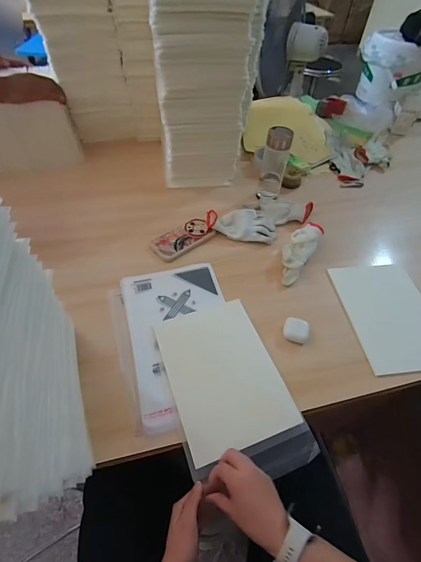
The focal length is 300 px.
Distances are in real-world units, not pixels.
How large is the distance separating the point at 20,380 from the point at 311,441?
419 millimetres

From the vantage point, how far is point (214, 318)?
1.988 feet

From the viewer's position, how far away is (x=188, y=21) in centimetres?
55.8

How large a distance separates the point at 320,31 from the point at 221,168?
69.6 cm

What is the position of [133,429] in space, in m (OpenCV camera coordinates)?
(-0.120, 0.232, 0.471)

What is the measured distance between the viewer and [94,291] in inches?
24.59

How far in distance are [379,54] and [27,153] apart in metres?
1.160

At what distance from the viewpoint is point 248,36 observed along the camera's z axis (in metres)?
0.581

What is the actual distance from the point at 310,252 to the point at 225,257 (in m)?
0.198

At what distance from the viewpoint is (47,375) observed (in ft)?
1.165

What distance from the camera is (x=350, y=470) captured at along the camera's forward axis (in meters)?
1.052

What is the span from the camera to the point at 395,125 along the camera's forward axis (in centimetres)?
104.4

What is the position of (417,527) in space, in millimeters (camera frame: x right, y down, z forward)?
(542, 645, 793)

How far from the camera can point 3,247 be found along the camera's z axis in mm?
283

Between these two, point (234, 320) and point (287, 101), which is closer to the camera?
point (234, 320)

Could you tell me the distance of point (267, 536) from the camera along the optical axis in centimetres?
35.2

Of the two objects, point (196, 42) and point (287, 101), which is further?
point (287, 101)

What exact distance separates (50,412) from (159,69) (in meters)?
0.653

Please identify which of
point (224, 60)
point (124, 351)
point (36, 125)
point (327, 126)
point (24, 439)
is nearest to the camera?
point (24, 439)

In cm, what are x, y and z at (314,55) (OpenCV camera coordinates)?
(38.0, -82.3, 110.7)

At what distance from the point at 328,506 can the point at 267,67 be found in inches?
57.25

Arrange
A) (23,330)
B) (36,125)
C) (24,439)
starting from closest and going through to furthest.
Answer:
(24,439), (23,330), (36,125)

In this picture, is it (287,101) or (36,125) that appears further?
(287,101)
